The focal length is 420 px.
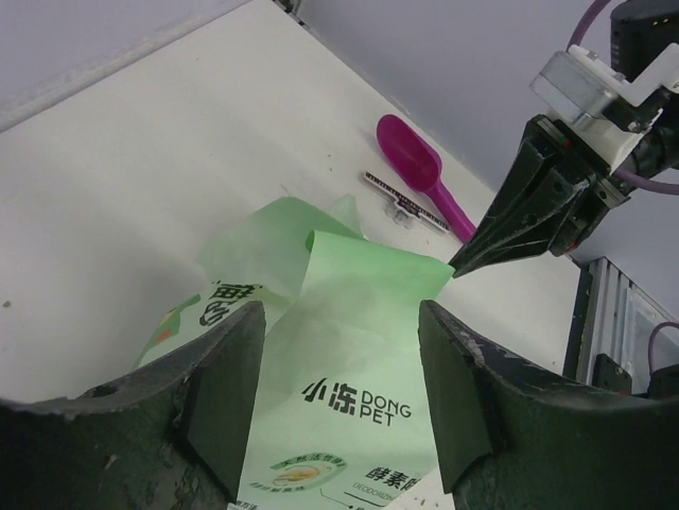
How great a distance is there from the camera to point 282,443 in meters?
0.180

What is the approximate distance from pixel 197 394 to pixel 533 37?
0.678m

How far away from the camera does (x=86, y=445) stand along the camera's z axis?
1.90 inches

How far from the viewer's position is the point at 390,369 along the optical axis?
21.0 cm

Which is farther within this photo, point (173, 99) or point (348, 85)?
point (348, 85)

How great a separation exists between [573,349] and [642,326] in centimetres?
20.3

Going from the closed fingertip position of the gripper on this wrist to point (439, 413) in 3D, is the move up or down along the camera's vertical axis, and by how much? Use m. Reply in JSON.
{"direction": "down", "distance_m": 0.026}

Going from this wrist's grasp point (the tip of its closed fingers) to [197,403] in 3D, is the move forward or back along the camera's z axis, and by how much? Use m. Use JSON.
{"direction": "back", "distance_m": 0.068}

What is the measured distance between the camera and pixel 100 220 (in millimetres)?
394

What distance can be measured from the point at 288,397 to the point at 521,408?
0.440 feet

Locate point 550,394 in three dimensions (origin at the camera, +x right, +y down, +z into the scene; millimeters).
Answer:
(33, 23, 67)

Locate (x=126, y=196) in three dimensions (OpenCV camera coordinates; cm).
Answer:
(-22.2, -5.9, 41.6)

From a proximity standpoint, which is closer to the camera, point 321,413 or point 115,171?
point 321,413

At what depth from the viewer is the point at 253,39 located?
590 mm

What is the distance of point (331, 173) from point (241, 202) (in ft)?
0.449

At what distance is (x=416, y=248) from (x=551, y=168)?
0.974ft

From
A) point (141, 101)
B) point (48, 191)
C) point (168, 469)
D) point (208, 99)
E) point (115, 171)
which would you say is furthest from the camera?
point (208, 99)

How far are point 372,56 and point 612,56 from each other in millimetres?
499

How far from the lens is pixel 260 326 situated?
0.141 m

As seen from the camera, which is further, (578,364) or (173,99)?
(578,364)

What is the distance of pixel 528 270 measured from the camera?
658 millimetres

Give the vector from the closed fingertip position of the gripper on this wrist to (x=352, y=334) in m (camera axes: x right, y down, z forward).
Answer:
(0.006, 0.019, 0.047)

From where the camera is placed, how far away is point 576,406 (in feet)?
0.177

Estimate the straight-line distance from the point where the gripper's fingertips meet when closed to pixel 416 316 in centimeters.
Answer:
7.1

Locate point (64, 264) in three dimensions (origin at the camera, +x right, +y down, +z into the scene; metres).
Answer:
(-0.251, 0.009, 0.365)

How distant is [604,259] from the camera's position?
0.769 meters

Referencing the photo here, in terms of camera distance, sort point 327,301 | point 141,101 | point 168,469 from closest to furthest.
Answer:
point 168,469, point 327,301, point 141,101
